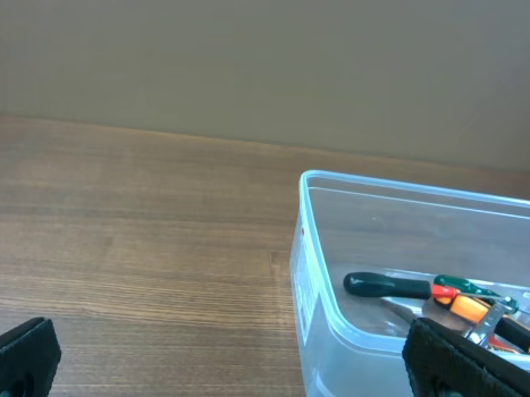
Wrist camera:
What's the lateral misalignment of the container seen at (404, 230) relative to the jaws? Reply in plain English.

Close to 165 mm right.

Do I correct left or right to get aligned with the screwdriver seen at (366, 284)? Reply in plain English.

I'm going with right.

Would the screwdriver seen at (366, 284) remain out ahead of the end effector after it moves 300 mm forward? True or false?

False

How much further along its pointing direction must the tool tip go to reach the level of the container? Reply in plain English.

239 mm more.

